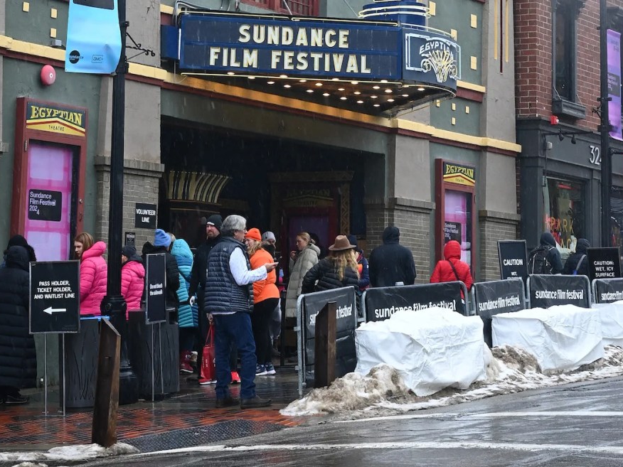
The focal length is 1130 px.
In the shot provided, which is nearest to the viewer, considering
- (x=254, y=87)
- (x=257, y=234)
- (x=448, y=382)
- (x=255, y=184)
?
(x=448, y=382)

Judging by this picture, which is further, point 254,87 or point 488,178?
point 488,178

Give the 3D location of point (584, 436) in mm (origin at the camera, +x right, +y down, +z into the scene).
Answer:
(2078, 1545, 8648)

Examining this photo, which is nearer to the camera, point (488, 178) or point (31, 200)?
point (31, 200)

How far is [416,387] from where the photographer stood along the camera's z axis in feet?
39.5

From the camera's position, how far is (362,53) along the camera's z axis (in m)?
16.7

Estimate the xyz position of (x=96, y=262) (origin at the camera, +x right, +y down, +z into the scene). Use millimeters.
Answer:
(-2445, 331, 12898)

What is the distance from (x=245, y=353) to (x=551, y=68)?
14.7 metres

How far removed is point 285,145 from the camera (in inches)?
811

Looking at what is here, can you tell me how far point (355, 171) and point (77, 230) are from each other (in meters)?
7.39

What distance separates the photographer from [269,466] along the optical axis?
309 inches

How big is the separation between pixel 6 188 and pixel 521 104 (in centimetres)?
1311

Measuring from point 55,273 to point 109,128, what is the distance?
385 centimetres

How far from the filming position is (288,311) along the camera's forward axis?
17016mm

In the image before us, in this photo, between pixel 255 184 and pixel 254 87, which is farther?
pixel 255 184

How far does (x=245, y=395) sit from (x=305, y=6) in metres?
9.15

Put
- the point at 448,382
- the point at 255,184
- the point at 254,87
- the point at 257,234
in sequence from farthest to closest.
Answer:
1. the point at 255,184
2. the point at 254,87
3. the point at 257,234
4. the point at 448,382

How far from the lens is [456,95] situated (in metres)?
22.2

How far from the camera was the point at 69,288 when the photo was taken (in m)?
12.0

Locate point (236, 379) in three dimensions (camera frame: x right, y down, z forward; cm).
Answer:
(-94, 184, 1423)

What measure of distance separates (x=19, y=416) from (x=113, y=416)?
9.89 feet

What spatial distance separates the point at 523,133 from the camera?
2394cm

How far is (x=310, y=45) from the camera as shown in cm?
1644
